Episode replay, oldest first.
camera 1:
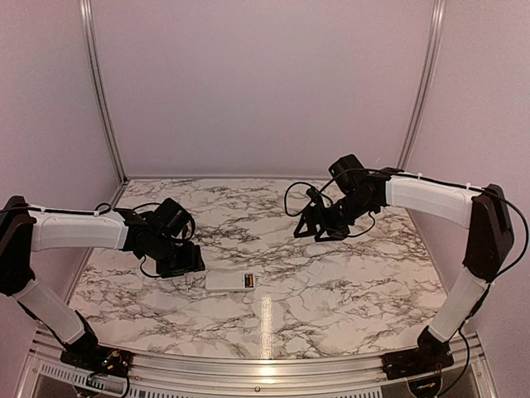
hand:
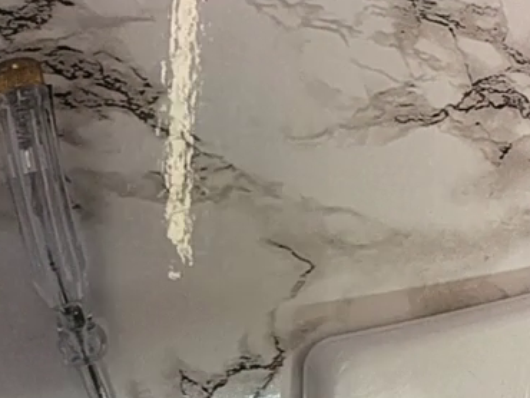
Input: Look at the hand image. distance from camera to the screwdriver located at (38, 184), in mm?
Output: 111 mm, roughly.
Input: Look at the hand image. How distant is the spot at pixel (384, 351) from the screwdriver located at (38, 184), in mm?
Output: About 101 mm apart.
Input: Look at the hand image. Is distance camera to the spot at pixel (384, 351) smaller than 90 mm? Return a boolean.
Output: False
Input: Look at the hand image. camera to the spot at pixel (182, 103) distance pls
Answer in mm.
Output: Maybe 122 mm.
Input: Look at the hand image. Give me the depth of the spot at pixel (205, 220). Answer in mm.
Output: The depth is 126 mm.
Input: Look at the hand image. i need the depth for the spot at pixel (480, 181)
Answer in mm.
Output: Roughly 154 mm.
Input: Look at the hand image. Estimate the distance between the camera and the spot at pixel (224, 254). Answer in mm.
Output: It's 128 mm away.
